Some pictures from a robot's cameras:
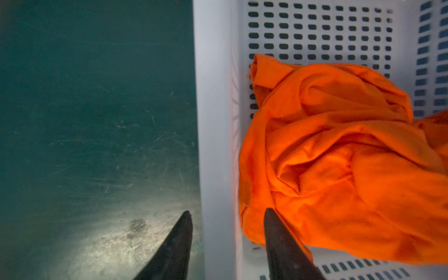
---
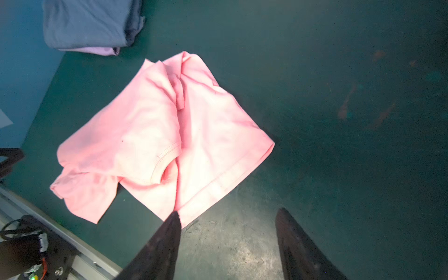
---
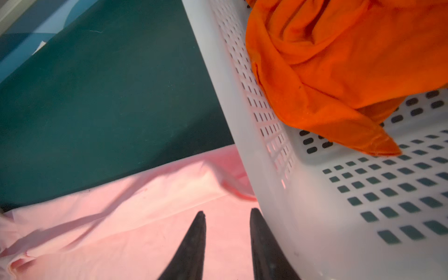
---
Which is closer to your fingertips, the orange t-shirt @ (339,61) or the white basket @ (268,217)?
The white basket.
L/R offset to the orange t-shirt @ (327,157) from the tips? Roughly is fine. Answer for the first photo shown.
9 centimetres to the right.
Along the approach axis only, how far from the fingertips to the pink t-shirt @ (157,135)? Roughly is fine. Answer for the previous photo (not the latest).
18 centimetres.
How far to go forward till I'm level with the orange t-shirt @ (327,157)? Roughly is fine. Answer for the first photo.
5 centimetres.
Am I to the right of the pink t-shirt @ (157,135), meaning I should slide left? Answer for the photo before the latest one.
Yep.
